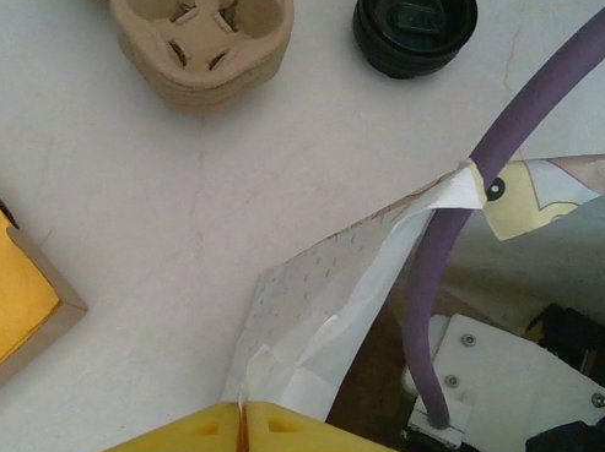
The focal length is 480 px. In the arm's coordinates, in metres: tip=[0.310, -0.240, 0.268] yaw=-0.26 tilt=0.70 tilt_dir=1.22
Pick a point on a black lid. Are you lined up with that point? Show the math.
Black lid: pixel (415, 11)
Going straight down, the gripper lands at: (217, 384)
Error right in the picture ≈ 0.156 m
Error up in the picture ≈ 0.284 m
Picture right, in the arm's axes = (cos(yaw), sin(yaw)) = (cos(-0.26), sin(-0.26)) = (0.966, -0.257)
Picture up, in the arm's axes = (-sin(yaw), cos(yaw)) = (0.257, 0.966)
Move = error right * picture right + error up * picture up = 0.156 * (0.966, -0.257) + 0.284 * (0.257, 0.966) = (0.224, 0.234) m
Goal = tip + move = (0.310, -0.240) + (0.224, 0.234) = (0.534, -0.006) m
Length of the move = sqrt(0.224^2 + 0.234^2) = 0.324 m
Lined up (within 0.02 m)? 0.324 >= 0.02, so no
